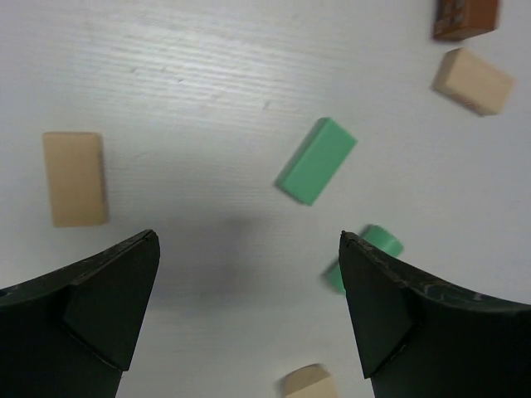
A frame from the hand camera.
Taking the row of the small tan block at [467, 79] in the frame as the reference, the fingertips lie below it.
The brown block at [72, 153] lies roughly 0.127 m from the fingertips.
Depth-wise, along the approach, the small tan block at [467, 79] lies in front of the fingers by 0.148 m.
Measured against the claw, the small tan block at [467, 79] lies right.
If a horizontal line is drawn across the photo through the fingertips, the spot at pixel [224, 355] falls below it.
